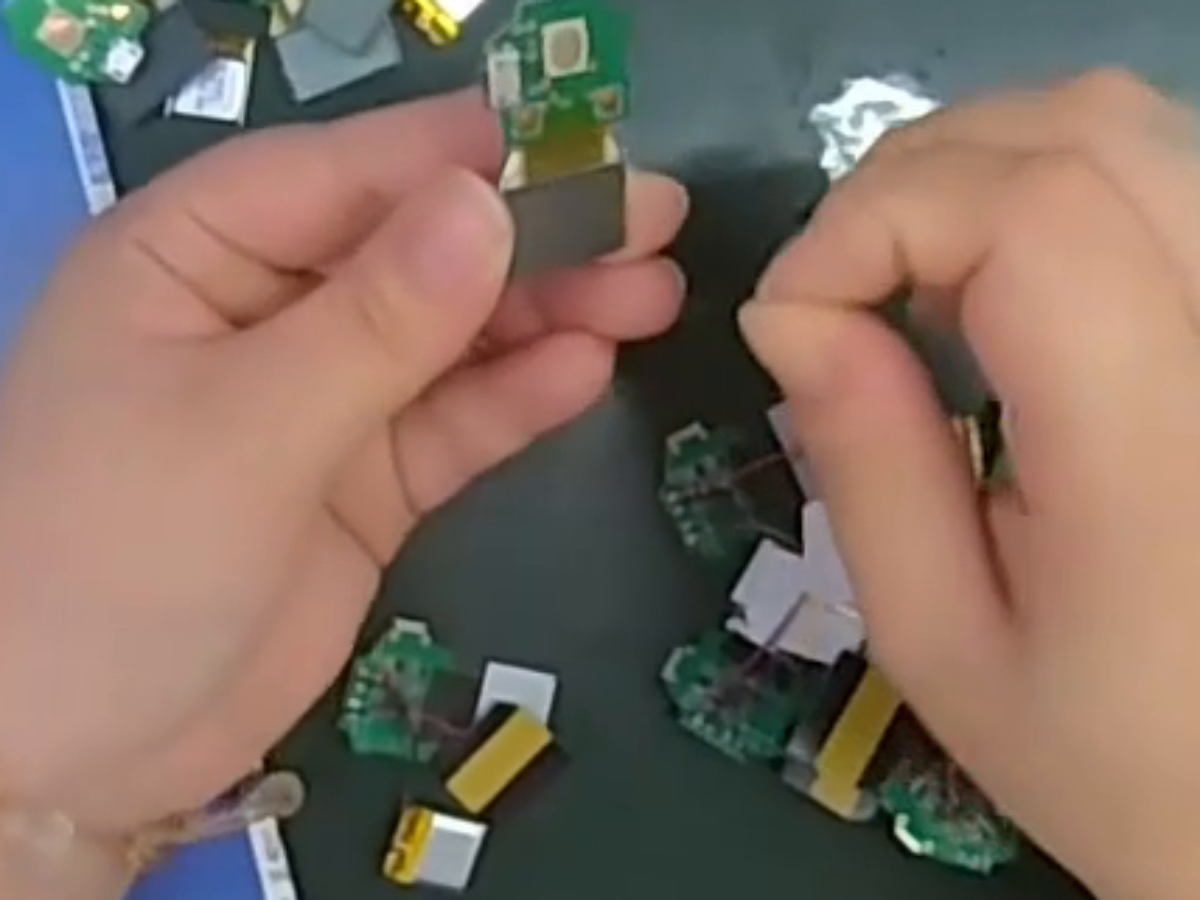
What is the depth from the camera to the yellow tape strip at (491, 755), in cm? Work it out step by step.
Edges: (538, 715), (456, 807)
True size across the view: about 2.3 cm
Size in the image = sqrt((538 - 456)^2 + (807 - 715)^2) = 123 px
Focal length: about 1680 px
Depth = focal length * true size / size in the image = 1680 * 2.3 / 123 = 31.4 cm
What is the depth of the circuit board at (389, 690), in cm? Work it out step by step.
Edges: (397, 616), (397, 762)
True size across the view: about 2.8 cm
Size in the image = 762 - 616 = 146 px
Depth = focal length * true size / size in the image = 1680 * 2.8 / 146 = 32.2 cm
